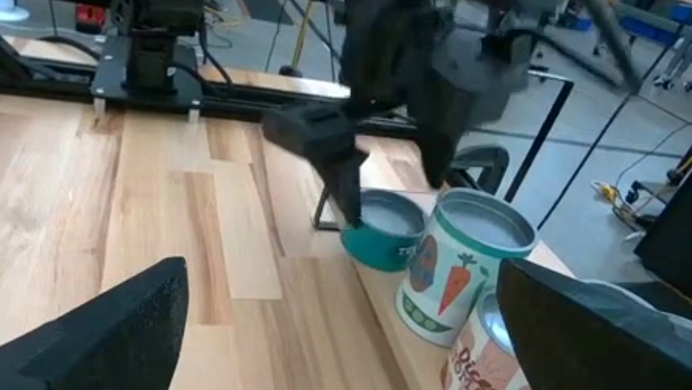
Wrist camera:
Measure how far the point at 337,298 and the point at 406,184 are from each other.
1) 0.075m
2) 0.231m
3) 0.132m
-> 2
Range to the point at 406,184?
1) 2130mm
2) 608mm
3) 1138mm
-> 2
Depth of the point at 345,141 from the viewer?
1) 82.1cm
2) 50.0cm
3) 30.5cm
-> 3
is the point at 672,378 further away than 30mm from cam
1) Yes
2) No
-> 1
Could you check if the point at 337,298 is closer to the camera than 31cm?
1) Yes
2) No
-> 2
